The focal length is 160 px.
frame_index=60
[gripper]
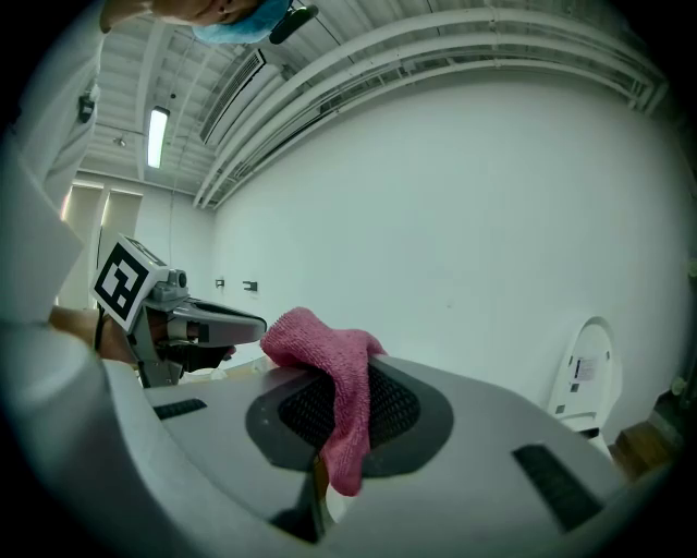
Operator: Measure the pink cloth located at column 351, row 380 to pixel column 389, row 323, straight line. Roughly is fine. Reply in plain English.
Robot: I'd say 85 cm.
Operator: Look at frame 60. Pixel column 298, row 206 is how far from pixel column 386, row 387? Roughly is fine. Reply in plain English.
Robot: My estimate is 150 cm.
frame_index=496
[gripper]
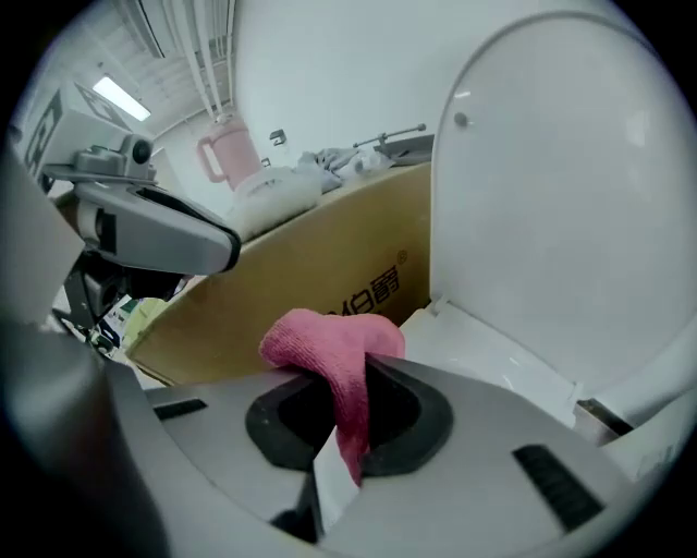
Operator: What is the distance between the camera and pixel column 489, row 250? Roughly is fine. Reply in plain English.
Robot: Depth: 18 cm.
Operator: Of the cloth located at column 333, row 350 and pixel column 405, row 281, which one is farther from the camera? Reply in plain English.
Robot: pixel column 405, row 281
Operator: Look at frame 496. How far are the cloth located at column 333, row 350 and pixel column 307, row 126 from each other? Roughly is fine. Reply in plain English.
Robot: Just about 123 cm.
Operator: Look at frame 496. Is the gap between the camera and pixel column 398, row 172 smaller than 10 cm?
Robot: no
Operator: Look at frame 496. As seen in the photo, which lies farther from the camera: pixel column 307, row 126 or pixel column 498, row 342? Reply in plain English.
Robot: Farther: pixel column 307, row 126
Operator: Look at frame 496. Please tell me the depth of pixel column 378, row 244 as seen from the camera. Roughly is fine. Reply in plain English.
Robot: I'd estimate 34 cm.
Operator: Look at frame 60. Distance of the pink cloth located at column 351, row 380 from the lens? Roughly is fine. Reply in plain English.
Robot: 8 cm or so.
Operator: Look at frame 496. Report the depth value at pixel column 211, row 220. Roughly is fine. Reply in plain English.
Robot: Approximately 8 cm.
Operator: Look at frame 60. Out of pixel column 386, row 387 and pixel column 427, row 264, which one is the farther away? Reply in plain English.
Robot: I think pixel column 427, row 264.
